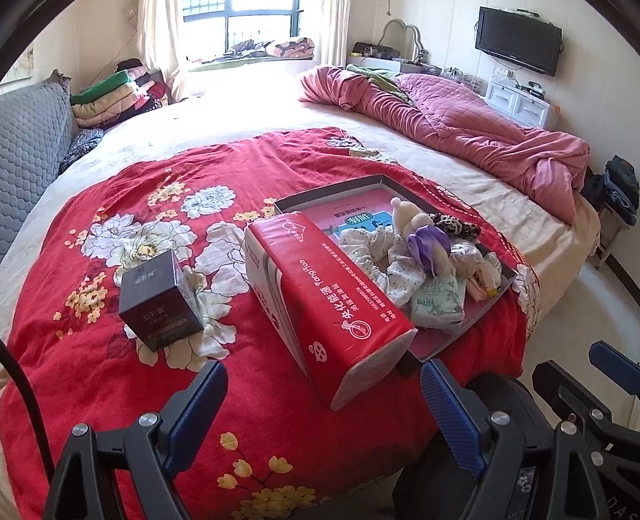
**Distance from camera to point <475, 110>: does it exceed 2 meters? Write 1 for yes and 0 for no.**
0

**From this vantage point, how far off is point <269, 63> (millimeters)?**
2355 millimeters

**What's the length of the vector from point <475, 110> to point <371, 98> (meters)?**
0.396 meters

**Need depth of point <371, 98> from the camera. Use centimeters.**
90.6 centimeters

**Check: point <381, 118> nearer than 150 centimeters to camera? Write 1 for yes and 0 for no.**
1

